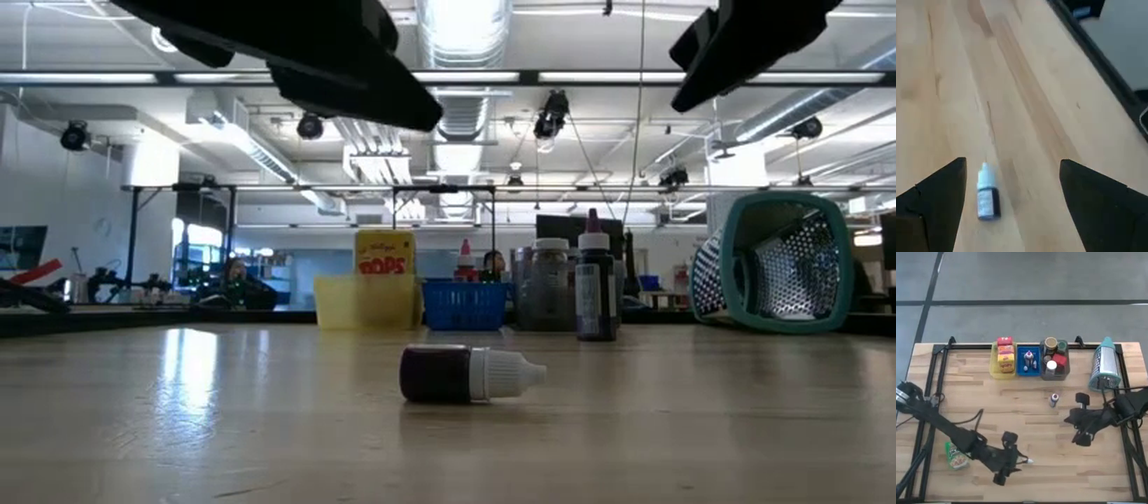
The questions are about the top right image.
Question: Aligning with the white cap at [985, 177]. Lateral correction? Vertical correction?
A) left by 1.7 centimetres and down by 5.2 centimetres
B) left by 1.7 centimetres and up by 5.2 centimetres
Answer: A

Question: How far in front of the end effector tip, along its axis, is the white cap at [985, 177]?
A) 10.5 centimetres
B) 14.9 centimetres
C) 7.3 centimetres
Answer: C

